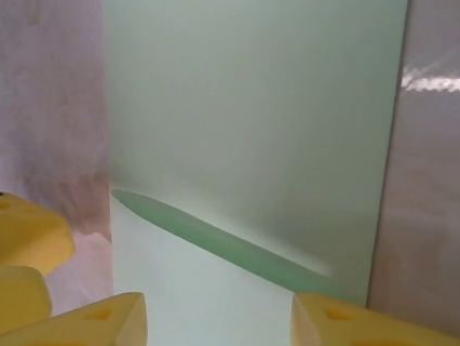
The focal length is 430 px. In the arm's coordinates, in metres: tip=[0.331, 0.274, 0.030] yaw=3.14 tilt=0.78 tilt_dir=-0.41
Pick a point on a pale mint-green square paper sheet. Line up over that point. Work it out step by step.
Pale mint-green square paper sheet: pixel (254, 2)
Where the gripper would land: (270, 282)
Offset right in the image ~ -0.004 m
Offset up in the image ~ 0.067 m
Image right, in the arm's axes = (cos(yaw), sin(yaw)) = (cos(3.14), sin(3.14)) = (-1.000, 0.002)
Image up, in the arm's axes = (-sin(yaw), cos(yaw)) = (-0.002, -1.000)
Move = offset right * image right + offset up * image up = -0.004 * (-1.000, 0.002) + 0.067 * (-0.002, -1.000) = (0.004, -0.067) m
New position = tip + move = (0.331, 0.274) + (0.004, -0.067) = (0.335, 0.207) m
Distance to move = sqrt(0.004**2 + (-0.067)**2) = 0.067 m
Already lined up (within 0.02 m)? 0.067 >= 0.02, so no
